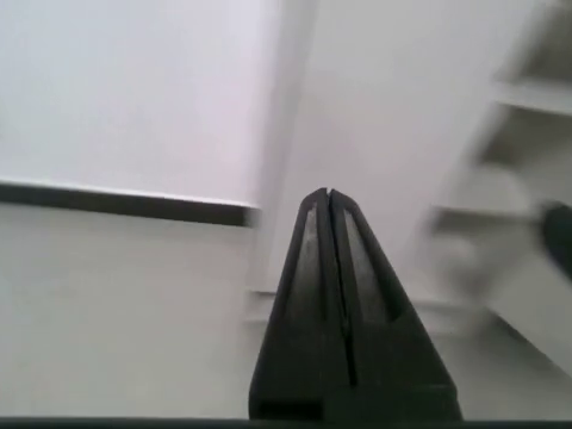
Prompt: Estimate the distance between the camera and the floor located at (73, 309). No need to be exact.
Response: roughly 887 millimeters

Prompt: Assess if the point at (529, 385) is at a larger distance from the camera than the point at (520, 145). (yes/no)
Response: yes

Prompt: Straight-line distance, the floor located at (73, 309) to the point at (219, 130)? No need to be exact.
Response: roughly 527 millimeters

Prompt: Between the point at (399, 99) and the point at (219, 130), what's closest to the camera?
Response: the point at (399, 99)

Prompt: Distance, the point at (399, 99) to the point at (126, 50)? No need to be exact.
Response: roughly 526 millimeters

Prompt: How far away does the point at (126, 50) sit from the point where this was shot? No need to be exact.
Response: roughly 726 millimeters

